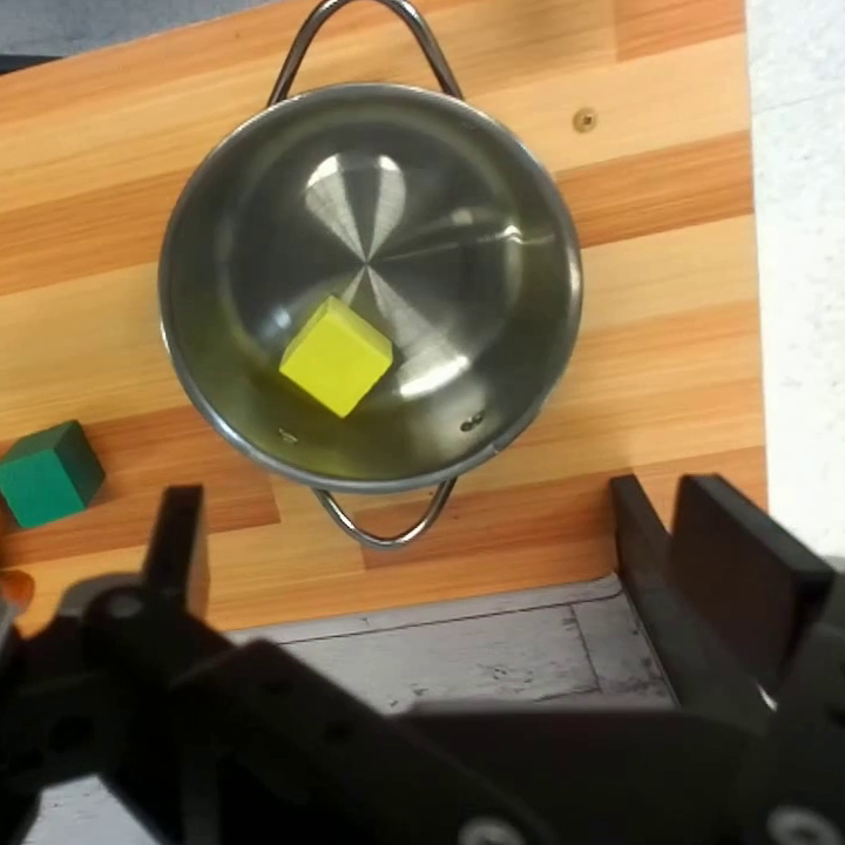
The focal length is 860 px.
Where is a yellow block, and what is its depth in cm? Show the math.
Pixel: (337, 355)
Opposite edges: (308, 393), (367, 321)
Apparent size = √((367 − 308)² + (393 − 321)²) = 93 px
Actual size ≈ 3.2 cm
Depth = focal length × actual size / apparent size = 860 × 3.2 / 93 = 29.6 cm
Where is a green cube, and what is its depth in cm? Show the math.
Pixel: (48, 473)
Opposite edges: (4, 499), (94, 454)
Apparent size = √((94 − 4)² + (499 − 454)²) = 101 px
Actual size ≈ 3.8 cm
Depth = focal length × actual size / apparent size = 860 × 3.8 / 101 = 32.4 cm
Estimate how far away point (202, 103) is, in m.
0.300
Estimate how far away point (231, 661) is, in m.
0.094
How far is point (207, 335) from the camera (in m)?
0.291
